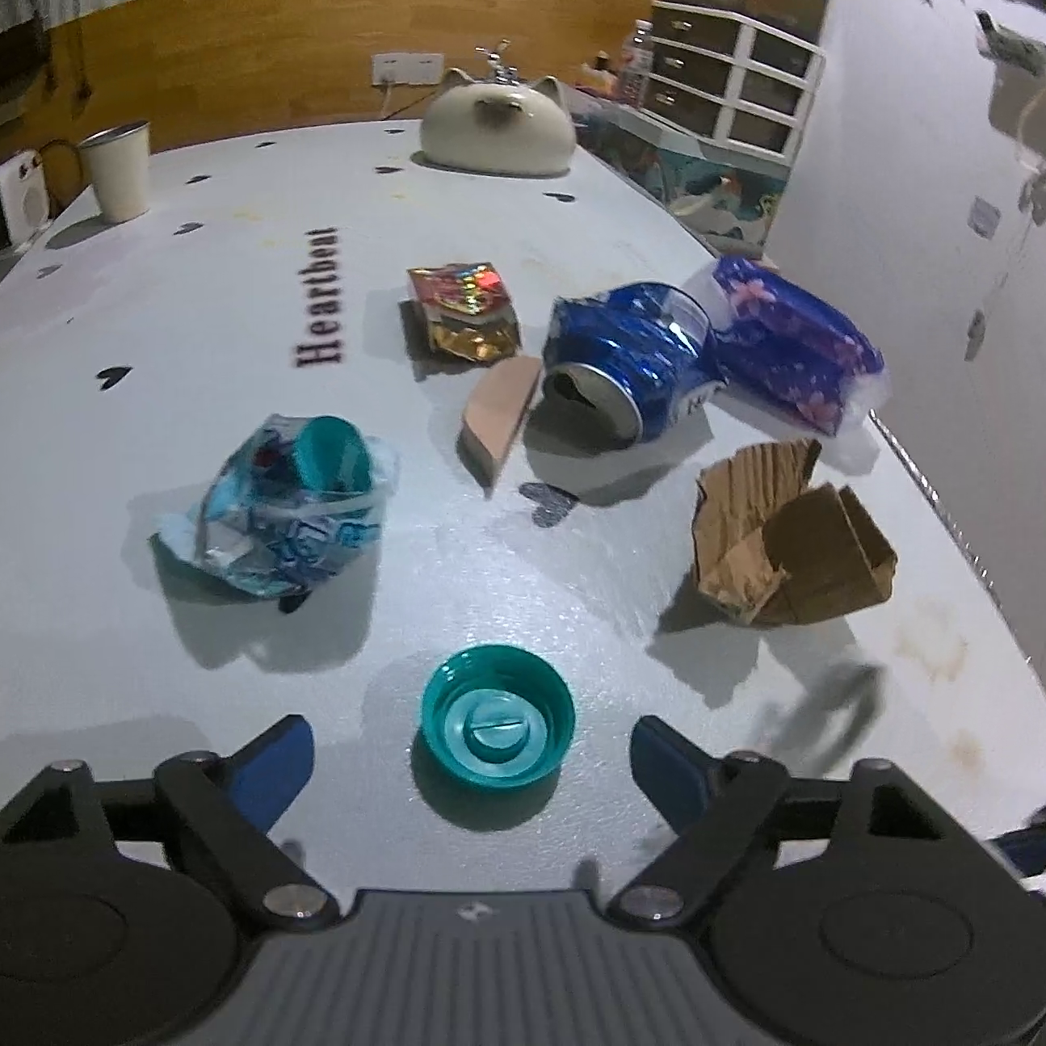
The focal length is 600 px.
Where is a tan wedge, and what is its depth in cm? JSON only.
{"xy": [497, 408], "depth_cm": 28.1}
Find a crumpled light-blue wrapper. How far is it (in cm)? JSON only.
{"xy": [287, 513], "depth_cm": 18.9}
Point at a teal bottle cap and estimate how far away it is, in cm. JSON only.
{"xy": [497, 727], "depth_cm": 19.4}
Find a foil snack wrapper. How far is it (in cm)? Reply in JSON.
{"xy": [465, 316], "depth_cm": 31.4}
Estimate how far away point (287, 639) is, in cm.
21.8
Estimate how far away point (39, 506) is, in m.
0.249
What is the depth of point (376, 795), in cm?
18.7
